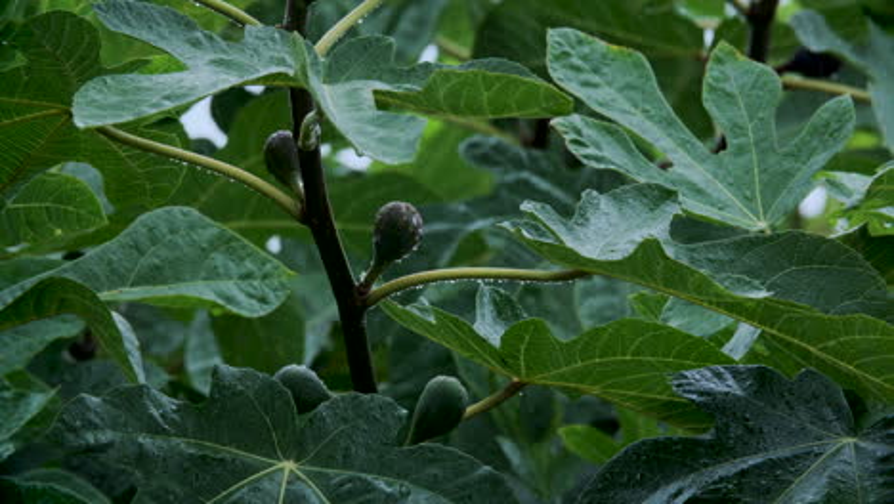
How long is the unripe green fig at (438,409) from one end to the other?
(A) 7.7 centimeters (B) 3.5 centimeters

(B) 3.5 centimeters

Hey, how wide's the leaf petiole at (470,277) (cm)?

0.5 centimeters

length the leaf petiole at (470,277) please
(A) 21.6 centimeters (B) 103.2 centimeters (C) 47.2 centimeters (D) 9.9 centimeters

(D) 9.9 centimeters

What's the minimum gripper opening that fits around the unripe green fig at (438,409)?
(A) 2.2 centimeters (B) 0.5 centimeters (C) 4.6 centimeters (D) 1.0 centimeters

(A) 2.2 centimeters

